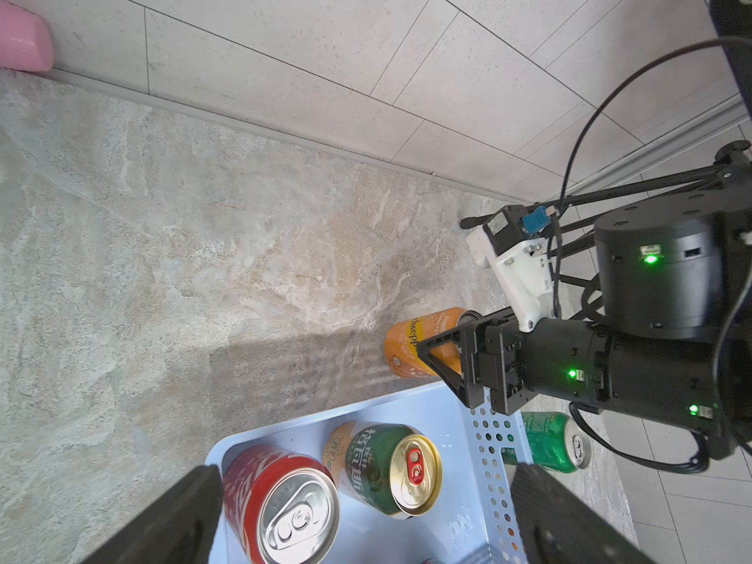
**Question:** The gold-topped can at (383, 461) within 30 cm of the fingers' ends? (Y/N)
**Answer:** Y

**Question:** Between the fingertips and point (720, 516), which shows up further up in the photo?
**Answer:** The fingertips are further up in the photo.

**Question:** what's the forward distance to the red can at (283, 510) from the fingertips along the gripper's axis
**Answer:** Still 5.2 cm.

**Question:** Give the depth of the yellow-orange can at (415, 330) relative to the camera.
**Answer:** Roughly 34.4 cm.

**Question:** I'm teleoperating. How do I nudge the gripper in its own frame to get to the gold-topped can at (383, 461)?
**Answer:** It's 1.1 cm right, 12.2 cm down and 9.6 cm forward.

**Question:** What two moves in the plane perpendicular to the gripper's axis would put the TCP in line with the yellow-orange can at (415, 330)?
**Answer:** You'd move 5.0 cm right and 9.9 cm down.

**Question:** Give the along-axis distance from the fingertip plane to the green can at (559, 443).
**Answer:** 18.8 cm forward.

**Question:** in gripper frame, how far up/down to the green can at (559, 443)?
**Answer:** The up/down offset of the green can at (559, 443) from the tool axis, in the tool frame, is 21.5 cm down.

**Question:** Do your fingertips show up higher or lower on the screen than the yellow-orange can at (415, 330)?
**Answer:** In the image, the fingertips appear lower than the yellow-orange can at (415, 330).

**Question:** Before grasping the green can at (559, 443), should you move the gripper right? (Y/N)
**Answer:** Y

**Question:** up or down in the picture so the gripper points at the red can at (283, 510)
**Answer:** Down in the wrist-cam view.

